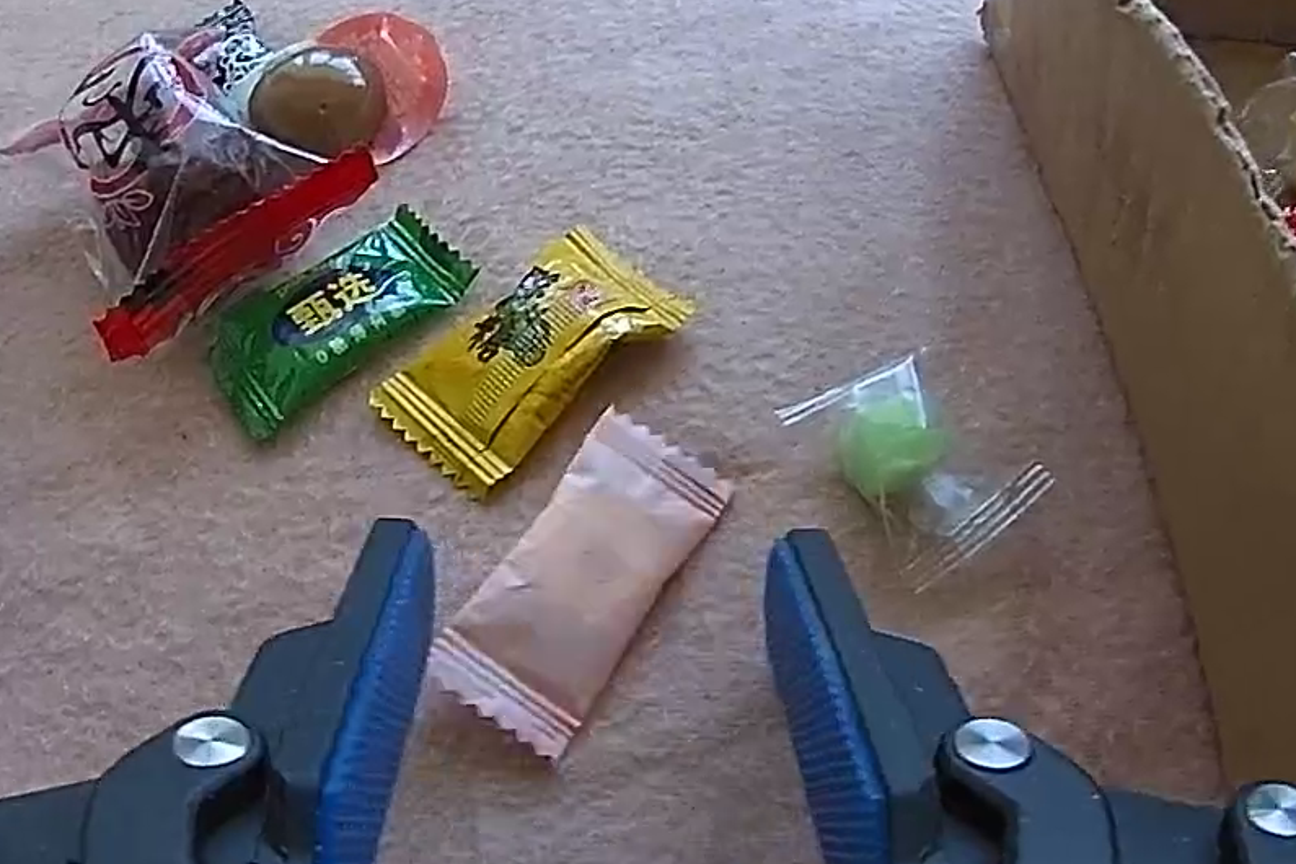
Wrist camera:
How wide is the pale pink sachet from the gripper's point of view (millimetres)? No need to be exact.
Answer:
Approx. 21 mm
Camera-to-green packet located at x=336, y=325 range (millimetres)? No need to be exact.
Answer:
Approx. 162 mm
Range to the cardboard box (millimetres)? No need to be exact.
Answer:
Approx. 126 mm
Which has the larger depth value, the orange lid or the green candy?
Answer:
The orange lid
